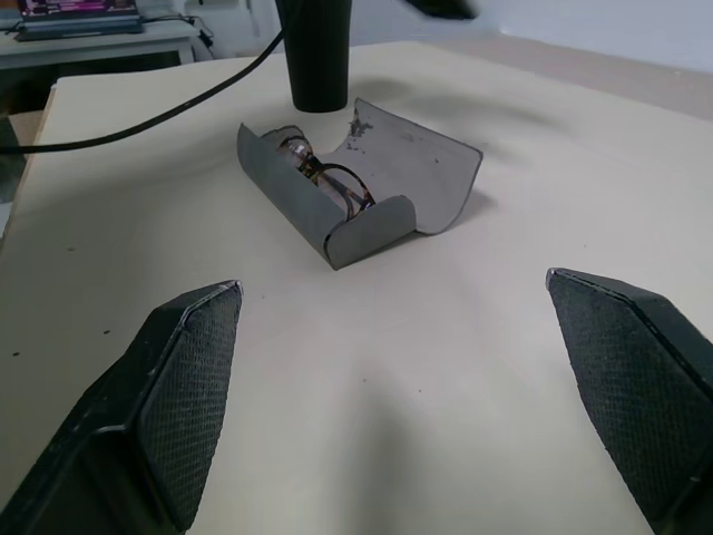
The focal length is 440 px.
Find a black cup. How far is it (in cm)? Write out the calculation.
Position in the image: (318, 30)
Endpoints: (286, 56), (348, 56)
Span in pixels = 348 − 286 = 62 px
Actual span ≈ 6.2 cm
Depth = focal length × actual span ÷ span in pixels = 440 × 6.2 ÷ 62 = 44.0 cm
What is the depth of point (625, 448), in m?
0.073
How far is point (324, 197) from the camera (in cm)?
23.2
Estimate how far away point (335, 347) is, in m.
0.189
